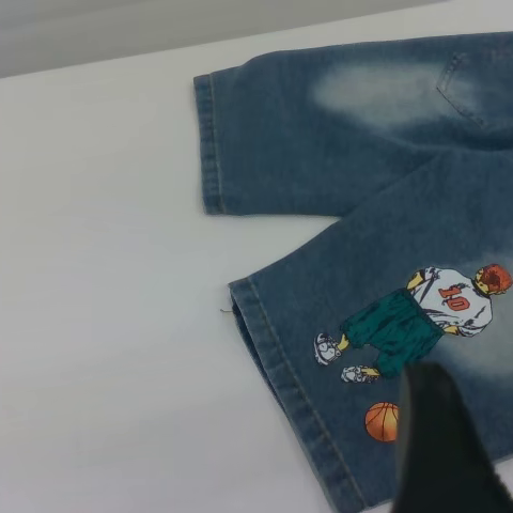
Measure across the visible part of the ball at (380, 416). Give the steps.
Physical size ≈ 2.8 cm
Opposite edges: (379, 442), (382, 401)
Size in the image = sqrt((382 - 379)^2 + (442 - 401)^2) = 41 px
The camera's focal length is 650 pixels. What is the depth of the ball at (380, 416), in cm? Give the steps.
Distance from the camera = focal length * physical size / size in the image = 650 * 2.8 / 41 = 44.4 cm
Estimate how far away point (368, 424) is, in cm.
44.5
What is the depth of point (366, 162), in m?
0.596
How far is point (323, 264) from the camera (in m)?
0.530
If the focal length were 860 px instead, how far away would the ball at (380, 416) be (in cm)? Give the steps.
Distance from the camera = focal length * physical size / size in the image = 860 * 2.8 / 41 = 58.7 cm
